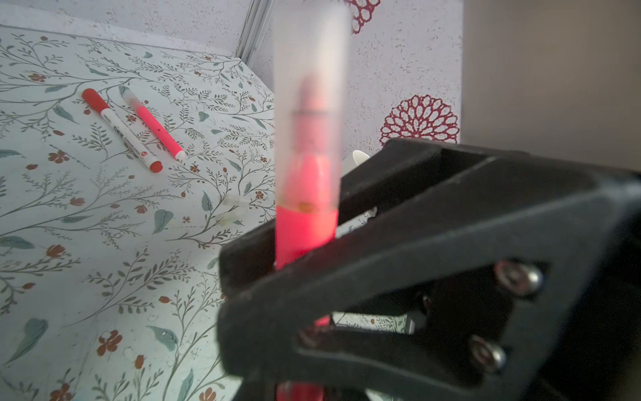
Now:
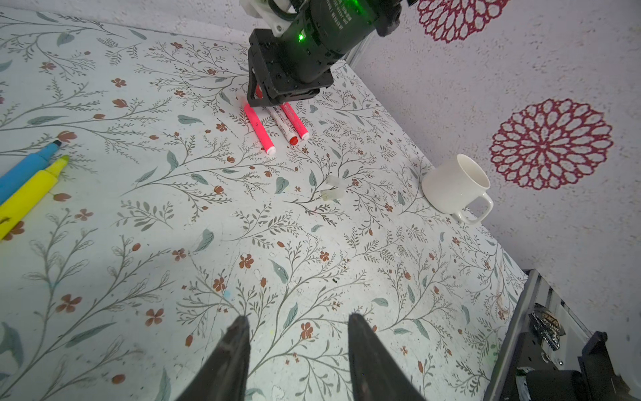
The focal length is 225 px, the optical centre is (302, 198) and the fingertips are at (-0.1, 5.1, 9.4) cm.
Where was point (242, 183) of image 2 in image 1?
[98, 232]
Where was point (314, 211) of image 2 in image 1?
[210, 241]
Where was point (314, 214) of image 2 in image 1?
[210, 246]
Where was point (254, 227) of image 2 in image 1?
[121, 289]
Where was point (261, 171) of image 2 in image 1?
[131, 208]
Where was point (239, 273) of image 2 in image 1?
[98, 364]
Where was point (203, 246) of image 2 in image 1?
[26, 348]
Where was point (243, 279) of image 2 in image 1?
[106, 370]
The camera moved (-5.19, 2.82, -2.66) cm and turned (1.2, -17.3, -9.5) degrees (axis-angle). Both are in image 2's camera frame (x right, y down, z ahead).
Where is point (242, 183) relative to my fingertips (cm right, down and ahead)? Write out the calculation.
Match in image 1: (98, 232)
Lens distortion: small
Corrected for the turn = (98, 232) rotated by (-1.2, 17.3, 9.5) degrees = (195, 207)
Shift in x = 195 - 242 = -47 px
Pixels from centre = 195 - 302 = -107 px
Depth = (focal length * move right - pixels from centre * move ahead) / shift = (225 * (-5.19) - (-107) * (-2.66)) / (-47) = (-1167.75 - 284.62) / (-47) = -1452.37 / (-47) = 30.9 cm
Right of the camera: about -8.2 cm
Down from the camera: about -1.9 cm
Offset = (right, down, depth) - fingertips = (-8.2, -1.9, 30.9) - (-0.1, 5.1, 9.4) = (-8.1, -7.0, 21.5) cm
Between the fingers? no
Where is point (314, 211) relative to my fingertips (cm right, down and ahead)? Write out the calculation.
Match in image 1: (210, 241)
Lens distortion: small
Corrected for the turn = (210, 241) rotated by (-1.2, 17.3, 9.5) degrees = (276, 233)
Shift in x = 276 - 314 = -38 px
Pixels from centre = 276 - 302 = -26 px
Depth = (focal length * move right - pixels from centre * move ahead) / shift = (225 * (-5.19) - (-26) * (-2.66)) / (-38) = (-1167.75 - 69.16) / (-38) = -1236.91 / (-38) = 32.6 cm
Right of the camera: about 1.8 cm
Down from the camera: about 1.7 cm
Offset = (right, down, depth) - fingertips = (1.8, 1.7, 32.6) - (-0.1, 5.1, 9.4) = (1.9, -3.4, 23.2) cm
Between the fingers? no
